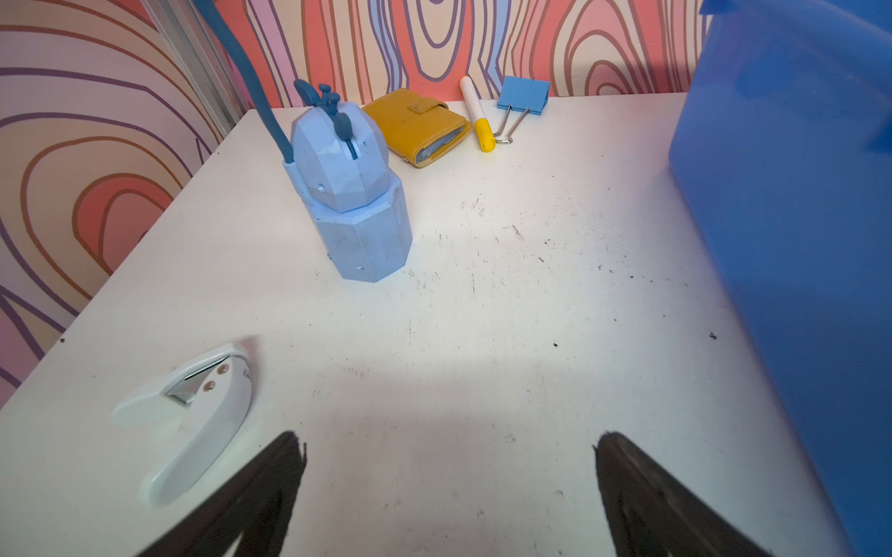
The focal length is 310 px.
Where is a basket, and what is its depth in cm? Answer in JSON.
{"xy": [795, 216], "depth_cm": 14.4}
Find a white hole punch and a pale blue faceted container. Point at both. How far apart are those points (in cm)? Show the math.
White hole punch: at (193, 409), depth ≈ 15.0 cm
Pale blue faceted container: at (347, 193), depth ≈ 16.5 cm
Difference in the image plane ≈ 12.2 cm
Depth difference = 16.5 - 15.0 = 1.5 cm
Total distance = √(difference in the image plane² + depth difference²) = √(12.2² + 1.5²) = 12.3 cm
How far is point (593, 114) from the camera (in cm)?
33.7
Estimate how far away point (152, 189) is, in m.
0.32
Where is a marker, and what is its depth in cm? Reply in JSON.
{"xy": [475, 114], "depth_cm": 32.8}
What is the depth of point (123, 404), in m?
0.15
